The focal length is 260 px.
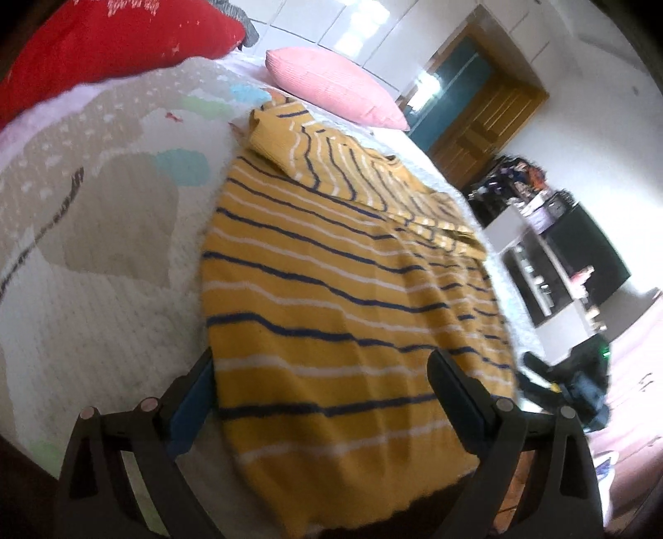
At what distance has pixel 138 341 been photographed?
0.275 feet

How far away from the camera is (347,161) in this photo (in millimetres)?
324

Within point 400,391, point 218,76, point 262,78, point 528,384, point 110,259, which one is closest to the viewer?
point 110,259

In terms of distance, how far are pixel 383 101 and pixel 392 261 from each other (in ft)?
1.775

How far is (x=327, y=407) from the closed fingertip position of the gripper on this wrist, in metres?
0.035

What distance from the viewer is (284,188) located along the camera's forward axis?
211 mm

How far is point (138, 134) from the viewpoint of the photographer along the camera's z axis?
15.7 cm

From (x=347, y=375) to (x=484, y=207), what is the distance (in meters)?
2.502

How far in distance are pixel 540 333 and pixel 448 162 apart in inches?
89.32

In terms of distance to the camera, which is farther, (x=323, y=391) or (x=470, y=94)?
(x=470, y=94)

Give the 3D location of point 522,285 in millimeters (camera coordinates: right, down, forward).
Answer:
(1373, 54, 1416)

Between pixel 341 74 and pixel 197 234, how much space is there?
0.583 meters

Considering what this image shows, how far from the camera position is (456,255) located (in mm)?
328

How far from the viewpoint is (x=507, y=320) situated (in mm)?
341

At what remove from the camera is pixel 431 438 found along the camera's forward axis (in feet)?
0.397

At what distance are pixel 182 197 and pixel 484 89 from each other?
379.6 cm

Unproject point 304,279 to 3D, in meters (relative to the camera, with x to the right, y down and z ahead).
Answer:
(-0.014, 0.001, 0.149)

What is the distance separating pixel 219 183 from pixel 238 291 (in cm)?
11.0

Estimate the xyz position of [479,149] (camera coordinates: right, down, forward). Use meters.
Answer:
(1.684, -1.426, 2.208)

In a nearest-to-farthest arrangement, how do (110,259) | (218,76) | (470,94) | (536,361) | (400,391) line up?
(110,259), (400,391), (536,361), (218,76), (470,94)

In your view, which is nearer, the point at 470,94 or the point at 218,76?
the point at 218,76

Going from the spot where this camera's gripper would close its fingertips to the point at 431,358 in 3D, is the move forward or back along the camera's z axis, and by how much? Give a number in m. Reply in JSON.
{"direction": "back", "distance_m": 0.032}

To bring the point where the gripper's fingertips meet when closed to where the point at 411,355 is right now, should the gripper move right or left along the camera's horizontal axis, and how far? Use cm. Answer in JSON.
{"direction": "right", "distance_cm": 5.5}

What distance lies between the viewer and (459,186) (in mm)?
2403

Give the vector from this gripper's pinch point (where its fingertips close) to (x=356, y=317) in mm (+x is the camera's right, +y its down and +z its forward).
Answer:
(18, -10, 24)

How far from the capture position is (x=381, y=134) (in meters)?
0.683
